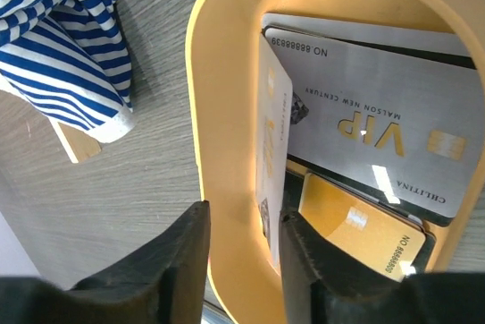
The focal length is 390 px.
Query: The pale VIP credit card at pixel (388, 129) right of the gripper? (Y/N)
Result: Y.
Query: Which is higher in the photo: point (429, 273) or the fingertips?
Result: The fingertips.
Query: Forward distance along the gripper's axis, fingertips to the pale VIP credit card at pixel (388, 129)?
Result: 1.3 cm.
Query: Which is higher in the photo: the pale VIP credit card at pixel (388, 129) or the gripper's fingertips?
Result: The pale VIP credit card at pixel (388, 129).
